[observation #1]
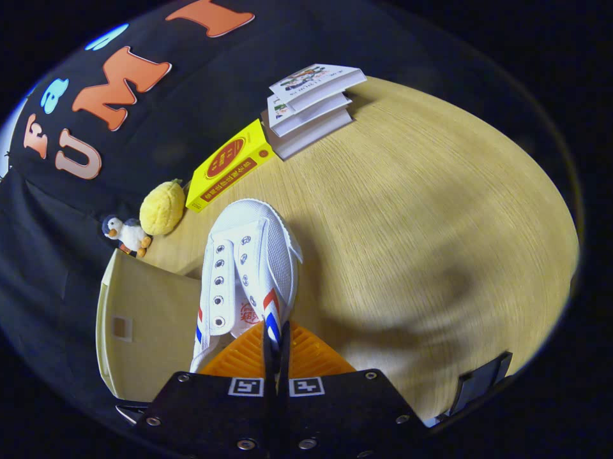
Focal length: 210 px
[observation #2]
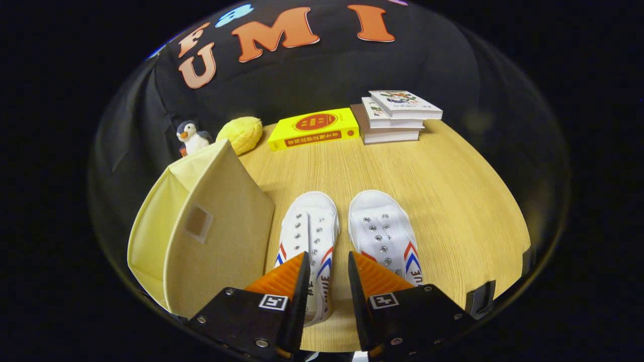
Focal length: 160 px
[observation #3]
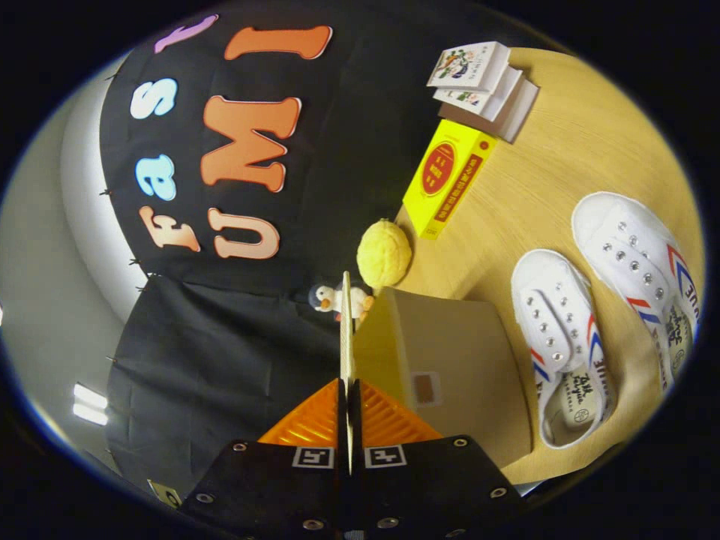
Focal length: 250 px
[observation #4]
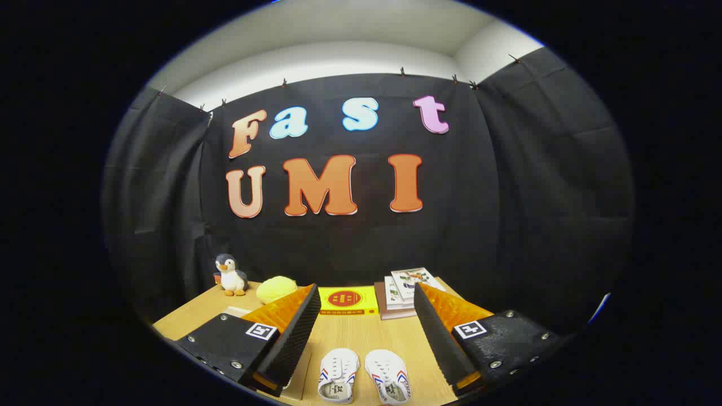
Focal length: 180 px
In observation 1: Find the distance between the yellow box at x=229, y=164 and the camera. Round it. ~0.43 metres.
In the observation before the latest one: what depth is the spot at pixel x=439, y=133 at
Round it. ~0.48 metres.
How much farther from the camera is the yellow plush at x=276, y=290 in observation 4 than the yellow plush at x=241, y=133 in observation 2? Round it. 0.12 metres.
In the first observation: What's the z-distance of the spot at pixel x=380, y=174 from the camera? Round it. ~0.26 metres.
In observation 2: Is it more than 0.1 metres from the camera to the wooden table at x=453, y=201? Yes.
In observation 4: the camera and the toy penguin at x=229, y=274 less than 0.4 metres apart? No.
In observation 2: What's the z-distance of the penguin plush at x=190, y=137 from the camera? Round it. ~0.49 metres.
